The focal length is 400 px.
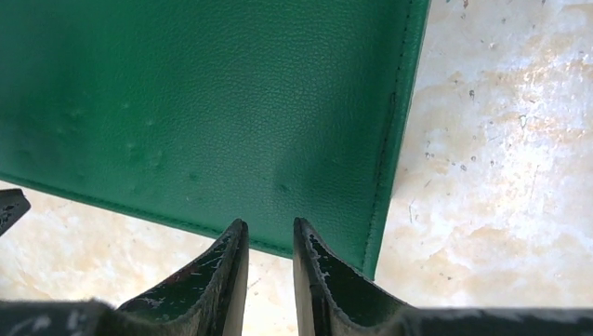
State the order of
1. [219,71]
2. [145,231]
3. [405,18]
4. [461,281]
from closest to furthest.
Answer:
[405,18] < [219,71] < [461,281] < [145,231]

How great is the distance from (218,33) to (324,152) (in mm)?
62

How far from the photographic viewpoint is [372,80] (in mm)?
146

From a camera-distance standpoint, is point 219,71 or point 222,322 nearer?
point 222,322

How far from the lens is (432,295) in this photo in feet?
0.888

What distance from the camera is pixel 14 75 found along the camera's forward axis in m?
0.193

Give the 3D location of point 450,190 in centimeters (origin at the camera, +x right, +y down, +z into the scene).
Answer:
(9.2, 1.3, 24.4)

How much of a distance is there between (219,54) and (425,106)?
0.128 metres

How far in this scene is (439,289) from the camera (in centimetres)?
26.8

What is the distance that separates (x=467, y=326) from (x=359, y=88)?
12.3 centimetres

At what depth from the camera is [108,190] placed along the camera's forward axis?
196mm

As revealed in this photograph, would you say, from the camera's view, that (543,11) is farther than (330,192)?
Yes

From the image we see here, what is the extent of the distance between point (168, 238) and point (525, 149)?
0.261 metres

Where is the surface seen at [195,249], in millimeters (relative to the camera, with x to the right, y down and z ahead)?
(-81, 66, 320)

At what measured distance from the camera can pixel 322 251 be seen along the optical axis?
0.350ft

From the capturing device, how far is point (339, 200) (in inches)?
6.41

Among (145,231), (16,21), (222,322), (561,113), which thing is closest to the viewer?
(222,322)

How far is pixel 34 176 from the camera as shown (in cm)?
21.1

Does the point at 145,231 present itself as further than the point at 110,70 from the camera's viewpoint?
Yes

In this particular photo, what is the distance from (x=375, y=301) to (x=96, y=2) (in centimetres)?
16.5

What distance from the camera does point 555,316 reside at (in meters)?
0.034

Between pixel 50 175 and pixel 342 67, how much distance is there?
0.163 meters

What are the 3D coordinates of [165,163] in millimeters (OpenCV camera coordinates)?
(-59, -2, 181)
